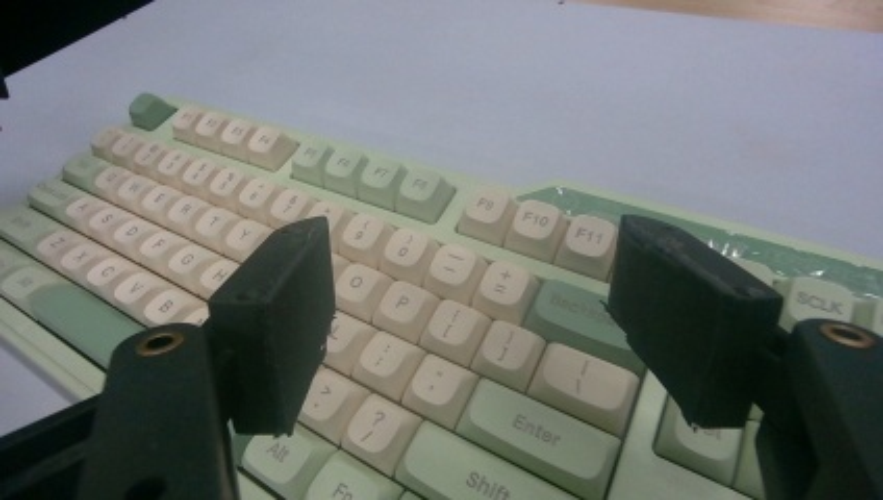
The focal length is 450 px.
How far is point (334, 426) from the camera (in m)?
0.128
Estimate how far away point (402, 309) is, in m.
0.149
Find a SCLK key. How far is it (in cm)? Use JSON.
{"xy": [823, 303], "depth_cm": 12.3}
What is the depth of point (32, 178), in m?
0.284
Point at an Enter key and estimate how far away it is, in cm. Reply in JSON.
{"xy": [536, 423], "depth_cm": 12.1}
